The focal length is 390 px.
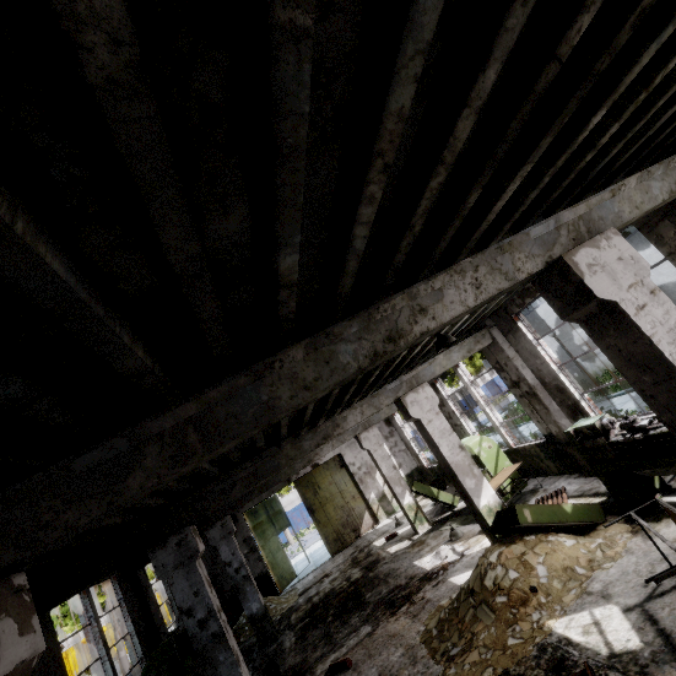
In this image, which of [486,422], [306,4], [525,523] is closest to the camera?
[306,4]

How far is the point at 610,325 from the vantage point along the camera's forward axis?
394 cm

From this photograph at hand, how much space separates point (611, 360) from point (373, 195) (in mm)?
3456

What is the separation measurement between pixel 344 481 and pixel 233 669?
1357cm

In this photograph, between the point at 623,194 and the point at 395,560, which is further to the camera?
the point at 395,560

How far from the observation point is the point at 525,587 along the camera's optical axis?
6.45 m

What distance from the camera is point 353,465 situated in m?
20.5

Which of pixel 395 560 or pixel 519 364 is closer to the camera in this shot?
pixel 519 364

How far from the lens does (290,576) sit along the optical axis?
1932cm

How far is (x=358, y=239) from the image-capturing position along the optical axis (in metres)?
2.53

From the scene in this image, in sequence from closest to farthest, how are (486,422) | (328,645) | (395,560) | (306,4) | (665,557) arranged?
(306,4) < (665,557) < (328,645) < (395,560) < (486,422)

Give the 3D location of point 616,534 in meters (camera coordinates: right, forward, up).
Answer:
(4.74, 6.79, -3.33)

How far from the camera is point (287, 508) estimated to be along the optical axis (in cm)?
4413

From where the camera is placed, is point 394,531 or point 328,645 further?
point 394,531

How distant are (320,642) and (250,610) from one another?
10.9 ft

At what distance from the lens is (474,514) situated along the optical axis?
357 inches

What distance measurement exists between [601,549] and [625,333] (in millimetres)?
4701

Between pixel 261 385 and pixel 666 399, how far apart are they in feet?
12.6

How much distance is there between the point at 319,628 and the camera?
1117 centimetres

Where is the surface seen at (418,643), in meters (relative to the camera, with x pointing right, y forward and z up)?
(1.48, 7.38, -5.57)

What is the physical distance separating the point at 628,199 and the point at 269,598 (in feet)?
59.7

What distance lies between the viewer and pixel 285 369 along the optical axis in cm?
312

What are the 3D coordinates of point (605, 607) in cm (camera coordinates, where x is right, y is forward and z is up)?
(359, 539, -361)
